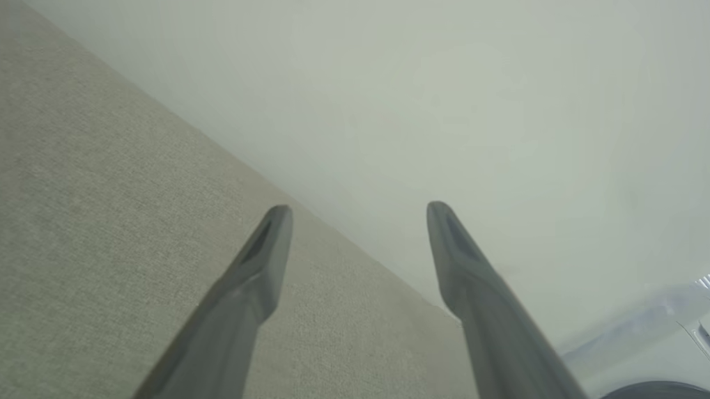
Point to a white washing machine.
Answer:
(697, 380)

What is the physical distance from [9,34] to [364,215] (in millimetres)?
562

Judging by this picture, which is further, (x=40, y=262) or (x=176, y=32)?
(x=176, y=32)

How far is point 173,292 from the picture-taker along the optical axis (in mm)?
241

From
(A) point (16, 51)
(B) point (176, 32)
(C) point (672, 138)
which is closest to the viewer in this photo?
(A) point (16, 51)

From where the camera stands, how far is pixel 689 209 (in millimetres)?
775

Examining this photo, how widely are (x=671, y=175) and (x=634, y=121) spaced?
0.206 m

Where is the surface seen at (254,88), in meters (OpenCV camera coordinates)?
(-0.164, -0.183, 0.559)

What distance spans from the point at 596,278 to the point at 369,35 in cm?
90.0

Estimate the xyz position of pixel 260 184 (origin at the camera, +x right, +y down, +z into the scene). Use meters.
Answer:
(-0.118, -0.019, 0.435)

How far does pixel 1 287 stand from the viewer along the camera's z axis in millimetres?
172

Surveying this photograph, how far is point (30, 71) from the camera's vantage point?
0.275 m

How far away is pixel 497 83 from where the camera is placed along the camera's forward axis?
593mm

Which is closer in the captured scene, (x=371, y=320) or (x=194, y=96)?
(x=371, y=320)

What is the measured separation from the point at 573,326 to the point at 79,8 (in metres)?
1.353

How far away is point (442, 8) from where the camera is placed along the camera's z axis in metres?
0.520

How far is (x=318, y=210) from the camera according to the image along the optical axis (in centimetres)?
69.7

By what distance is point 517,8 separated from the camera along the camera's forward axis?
0.528 m
